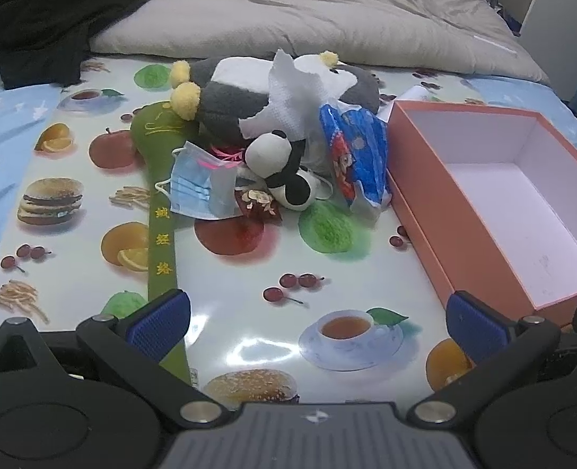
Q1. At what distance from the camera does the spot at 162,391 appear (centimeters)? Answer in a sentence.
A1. From the lens, the spot at 162,391 is about 6.8cm away.

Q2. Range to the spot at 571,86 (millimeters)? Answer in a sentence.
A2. The range from the camera to the spot at 571,86 is 1977mm.

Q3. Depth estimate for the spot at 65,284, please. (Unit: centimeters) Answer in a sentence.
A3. The range from the camera to the spot at 65,284 is 39.4cm.

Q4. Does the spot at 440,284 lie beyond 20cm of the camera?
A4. Yes

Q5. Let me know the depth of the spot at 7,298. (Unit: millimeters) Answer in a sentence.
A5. The range from the camera to the spot at 7,298 is 362mm.

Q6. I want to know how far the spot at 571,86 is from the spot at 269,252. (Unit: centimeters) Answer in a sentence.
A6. Taking depth into account, the spot at 571,86 and the spot at 269,252 are 258.4cm apart.

